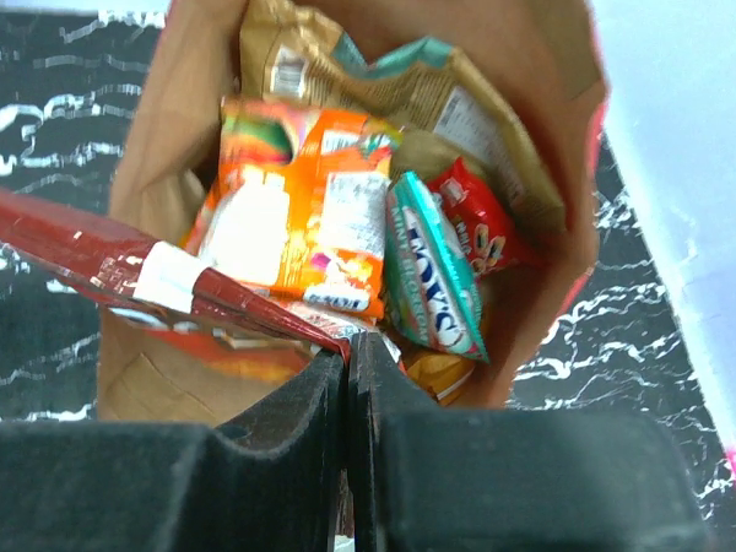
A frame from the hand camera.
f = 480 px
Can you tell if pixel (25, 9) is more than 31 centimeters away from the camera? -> Yes
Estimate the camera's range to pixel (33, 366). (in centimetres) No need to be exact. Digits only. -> 37
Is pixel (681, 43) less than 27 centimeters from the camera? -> No
